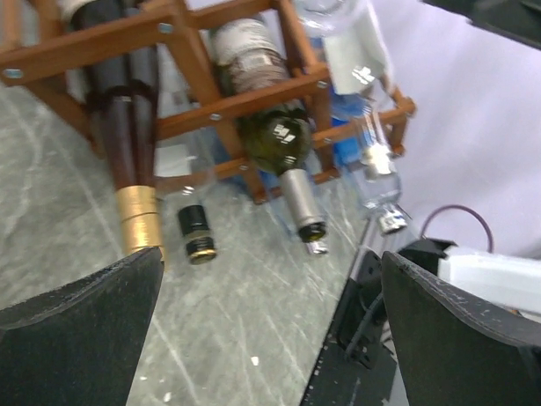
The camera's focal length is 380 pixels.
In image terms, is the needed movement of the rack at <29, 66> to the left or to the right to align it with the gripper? right
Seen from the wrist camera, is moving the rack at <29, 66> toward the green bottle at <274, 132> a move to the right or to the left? right
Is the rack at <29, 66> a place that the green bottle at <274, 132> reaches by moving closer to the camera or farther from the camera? closer
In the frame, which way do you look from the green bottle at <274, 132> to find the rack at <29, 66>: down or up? up
